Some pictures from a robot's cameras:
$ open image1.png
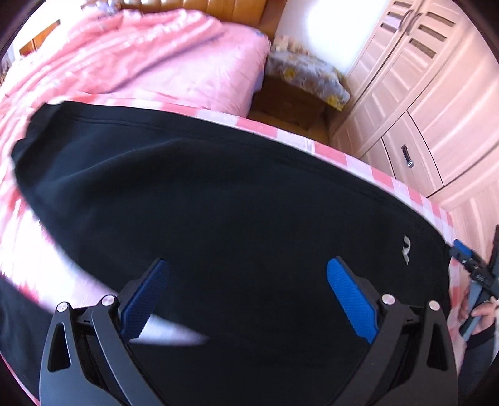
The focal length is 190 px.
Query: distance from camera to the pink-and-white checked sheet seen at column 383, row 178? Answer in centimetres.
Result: 28.1
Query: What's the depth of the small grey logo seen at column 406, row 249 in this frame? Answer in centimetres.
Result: 22.4
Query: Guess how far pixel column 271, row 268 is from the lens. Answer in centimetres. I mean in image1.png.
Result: 18.1
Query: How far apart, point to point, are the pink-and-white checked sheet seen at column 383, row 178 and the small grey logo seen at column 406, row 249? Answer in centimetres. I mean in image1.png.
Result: 13.3
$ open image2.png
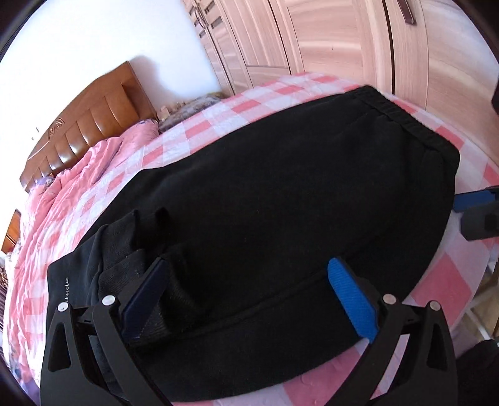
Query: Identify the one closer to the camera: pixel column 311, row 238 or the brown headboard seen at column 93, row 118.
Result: pixel column 311, row 238
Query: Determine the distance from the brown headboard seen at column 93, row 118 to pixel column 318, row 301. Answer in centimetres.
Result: 179.3
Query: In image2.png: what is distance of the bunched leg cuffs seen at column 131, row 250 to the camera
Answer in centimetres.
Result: 12.4
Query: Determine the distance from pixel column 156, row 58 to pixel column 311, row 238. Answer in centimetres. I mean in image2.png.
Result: 178.0
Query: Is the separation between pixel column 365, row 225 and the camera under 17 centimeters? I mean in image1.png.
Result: no
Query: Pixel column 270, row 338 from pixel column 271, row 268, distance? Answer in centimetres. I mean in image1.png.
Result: 7.0
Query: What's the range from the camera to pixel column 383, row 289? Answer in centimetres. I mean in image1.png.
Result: 18.9
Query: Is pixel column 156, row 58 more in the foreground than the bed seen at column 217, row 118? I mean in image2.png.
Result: no
